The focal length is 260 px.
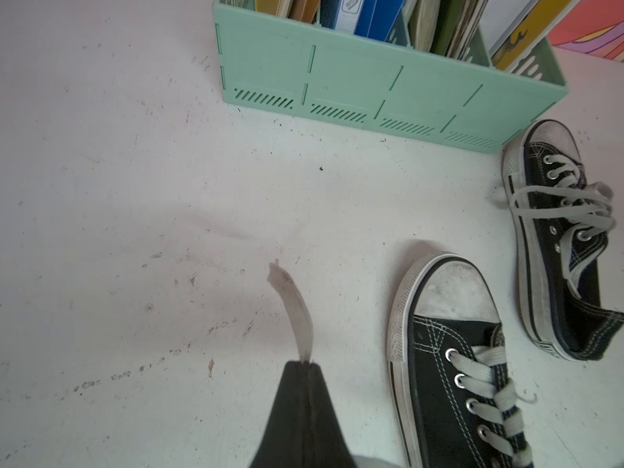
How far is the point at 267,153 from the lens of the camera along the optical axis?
261 mm

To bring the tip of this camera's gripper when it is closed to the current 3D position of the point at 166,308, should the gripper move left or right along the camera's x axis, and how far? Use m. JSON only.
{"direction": "left", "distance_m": 0.108}

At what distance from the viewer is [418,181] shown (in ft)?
0.95

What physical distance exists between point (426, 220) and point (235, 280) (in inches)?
7.75

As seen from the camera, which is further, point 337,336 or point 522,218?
point 522,218

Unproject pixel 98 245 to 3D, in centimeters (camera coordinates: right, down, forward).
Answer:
(-17.0, 0.9, 20.1)

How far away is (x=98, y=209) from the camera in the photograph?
210mm

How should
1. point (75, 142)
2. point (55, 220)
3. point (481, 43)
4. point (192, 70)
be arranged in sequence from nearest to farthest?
point (55, 220) → point (75, 142) → point (481, 43) → point (192, 70)

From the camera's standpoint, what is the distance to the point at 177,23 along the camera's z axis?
11.64 inches

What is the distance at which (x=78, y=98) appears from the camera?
0.24 metres

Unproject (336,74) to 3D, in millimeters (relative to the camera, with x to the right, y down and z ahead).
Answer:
(22, -137, 239)

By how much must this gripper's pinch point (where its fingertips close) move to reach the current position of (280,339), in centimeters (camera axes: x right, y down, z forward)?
(-2.1, 2.9, 11.1)

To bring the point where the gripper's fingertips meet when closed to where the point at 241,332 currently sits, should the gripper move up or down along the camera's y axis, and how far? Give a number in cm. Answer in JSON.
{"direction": "down", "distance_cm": 2.3}

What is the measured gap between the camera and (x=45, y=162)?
0.699ft

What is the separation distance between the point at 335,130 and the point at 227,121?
0.12 meters

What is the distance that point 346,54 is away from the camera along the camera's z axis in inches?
8.69

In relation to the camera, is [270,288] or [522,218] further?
[522,218]

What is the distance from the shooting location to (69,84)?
9.51 inches

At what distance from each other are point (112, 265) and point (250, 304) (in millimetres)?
111

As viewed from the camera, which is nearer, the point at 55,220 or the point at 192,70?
the point at 55,220

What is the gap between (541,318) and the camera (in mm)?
240

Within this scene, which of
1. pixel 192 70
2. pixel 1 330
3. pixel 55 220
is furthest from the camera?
pixel 192 70

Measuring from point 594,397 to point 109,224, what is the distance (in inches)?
17.62

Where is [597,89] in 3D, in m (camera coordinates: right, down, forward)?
(0.457, -0.218, 0.435)

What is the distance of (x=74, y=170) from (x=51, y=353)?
0.452 feet

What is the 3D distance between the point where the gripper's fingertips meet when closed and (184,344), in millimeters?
135

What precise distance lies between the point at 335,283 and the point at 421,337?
76 millimetres
